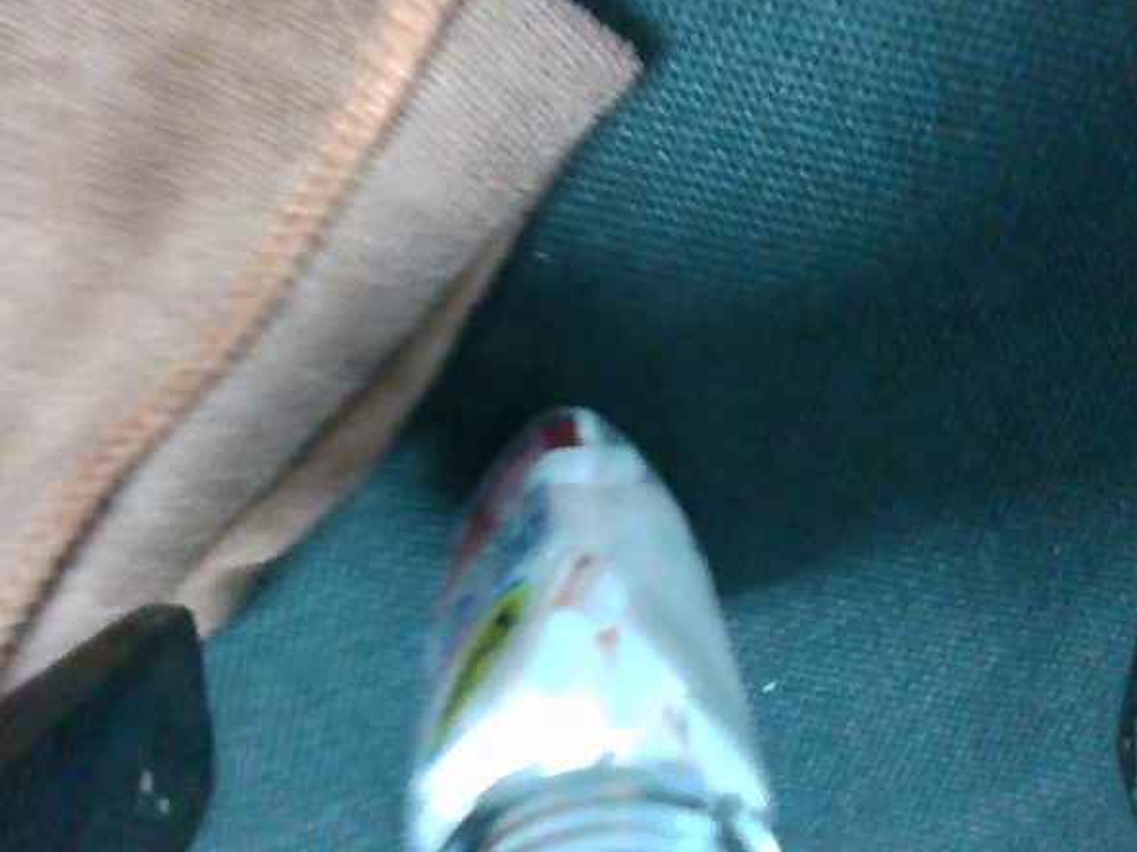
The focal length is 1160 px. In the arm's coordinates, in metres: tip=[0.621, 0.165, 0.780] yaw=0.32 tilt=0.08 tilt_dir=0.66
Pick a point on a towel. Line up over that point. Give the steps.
Towel: at (195, 218)
Spot straight below the gripper: (657, 682)
Error right in the picture ≈ -0.048 m
Error up in the picture ≈ 0.044 m
Picture right, in the arm's axes = (cos(yaw), sin(yaw)) = (cos(0.32), sin(0.32)) = (0.949, 0.315)
Picture up, in the arm's axes = (-sin(yaw), cos(yaw)) = (-0.315, 0.949)
Move = error right × picture right + error up × picture up = -0.048 × (0.949, 0.315) + 0.044 × (-0.315, 0.949) = (-0.059, 0.027) m
Goal = tip + move = (0.621, 0.165) + (-0.059, 0.027) = (0.562, 0.192) m
Length of the move = √((-0.059)² + 0.027²) = 0.065 m
Lined up to begin with (within 0.02 m)? 0.065 ≥ 0.02, so no
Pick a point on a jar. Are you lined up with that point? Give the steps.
Jar: at (580, 660)
Spot straight below the gripper: (657, 682)
Error right in the picture ≈ -0.008 m
Error up in the picture ≈ 0.007 m
Picture right, in the arm's axes = (cos(yaw), sin(yaw)) = (cos(0.32), sin(0.32)) = (0.949, 0.315)
Picture up, in the arm's axes = (-sin(yaw), cos(yaw)) = (-0.315, 0.949)
Move = error right × picture right + error up × picture up = -0.008 × (0.949, 0.315) + 0.007 × (-0.315, 0.949) = (-0.010, 0.004) m
Goal = tip + move = (0.621, 0.165) + (-0.010, 0.004) = (0.611, 0.169) m
Length of the move = √((-0.010)² + 0.004²) = 0.011 m
Lined up (within 0.02 m)? 0.011 < 0.02, so yes
